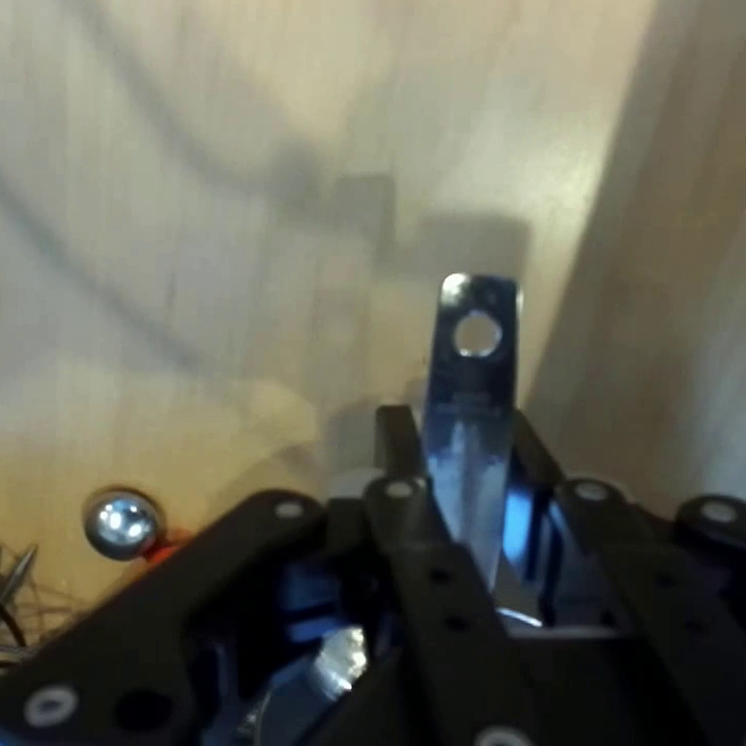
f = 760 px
Question: What would you say the width of the round-headed metal utensil near (123,522) is?
Answer: 2.3 cm.

